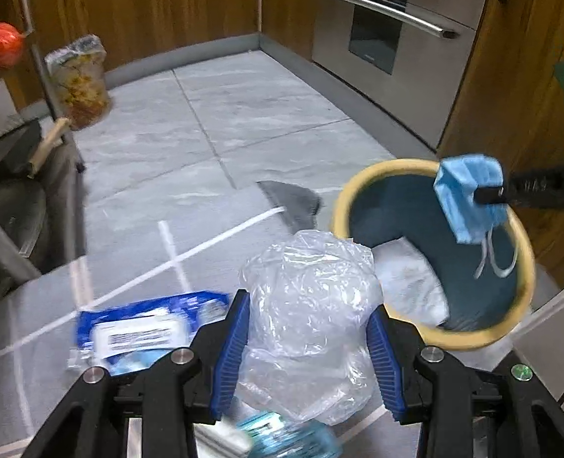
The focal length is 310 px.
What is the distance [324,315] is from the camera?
4.10 inches

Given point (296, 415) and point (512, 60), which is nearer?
point (296, 415)

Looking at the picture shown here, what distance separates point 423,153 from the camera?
0.691 metres

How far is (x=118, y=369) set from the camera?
0.653 ft

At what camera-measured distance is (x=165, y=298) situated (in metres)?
0.278

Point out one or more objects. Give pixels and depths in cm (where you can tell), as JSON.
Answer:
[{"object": "blue-white wipes packet", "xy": [144, 335], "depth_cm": 24.4}, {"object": "crumpled clear plastic bag", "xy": [309, 320]}, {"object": "teal wrapper", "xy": [284, 450], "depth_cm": 20.0}, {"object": "printed bag", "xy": [80, 82], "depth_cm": 79.8}, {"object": "mask", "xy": [470, 201], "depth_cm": 24.3}]

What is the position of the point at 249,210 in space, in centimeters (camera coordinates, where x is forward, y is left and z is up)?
(36.6, 3.9, 2.3)

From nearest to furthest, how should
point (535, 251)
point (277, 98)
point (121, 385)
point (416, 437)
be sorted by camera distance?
point (121, 385) < point (416, 437) < point (535, 251) < point (277, 98)

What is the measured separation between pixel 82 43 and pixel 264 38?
0.828m

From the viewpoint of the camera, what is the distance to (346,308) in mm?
105

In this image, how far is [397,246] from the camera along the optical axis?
479 mm

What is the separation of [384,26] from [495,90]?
1.114ft

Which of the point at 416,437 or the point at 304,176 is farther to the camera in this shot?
the point at 304,176

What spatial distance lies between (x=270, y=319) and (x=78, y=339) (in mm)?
251

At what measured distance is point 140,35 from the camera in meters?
1.003

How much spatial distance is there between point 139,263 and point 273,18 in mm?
1219

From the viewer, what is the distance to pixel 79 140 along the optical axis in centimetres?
88.4

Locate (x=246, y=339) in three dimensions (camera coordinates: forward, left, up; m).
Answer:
(0.108, 0.014, -0.041)
